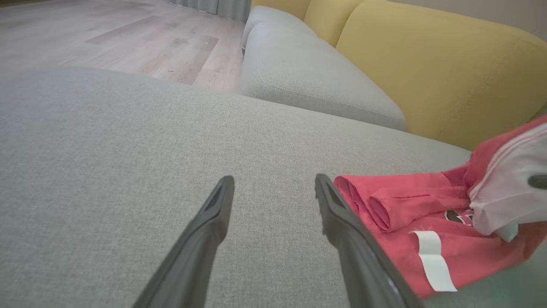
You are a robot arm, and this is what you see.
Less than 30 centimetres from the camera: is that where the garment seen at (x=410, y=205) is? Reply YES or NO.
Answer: YES
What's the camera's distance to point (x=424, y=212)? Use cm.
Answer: 23.0
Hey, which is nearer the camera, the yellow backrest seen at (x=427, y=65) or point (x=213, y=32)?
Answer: yellow backrest seen at (x=427, y=65)
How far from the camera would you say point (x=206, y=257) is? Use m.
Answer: 0.067
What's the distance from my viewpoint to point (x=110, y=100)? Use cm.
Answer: 27.5
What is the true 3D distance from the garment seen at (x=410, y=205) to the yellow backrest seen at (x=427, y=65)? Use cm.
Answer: 75.5
